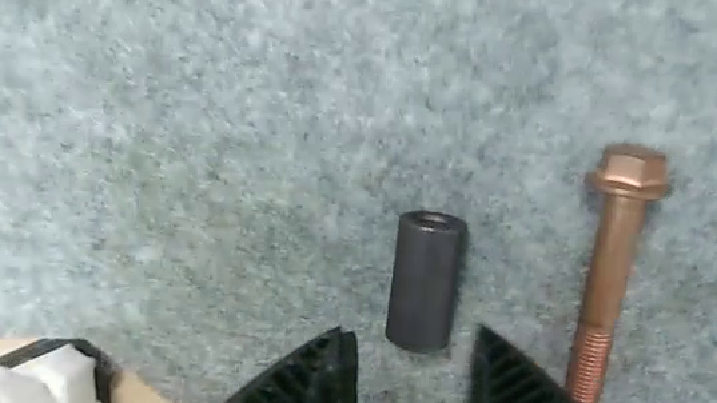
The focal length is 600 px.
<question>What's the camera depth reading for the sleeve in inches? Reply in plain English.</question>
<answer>About 6 inches from the camera.</answer>
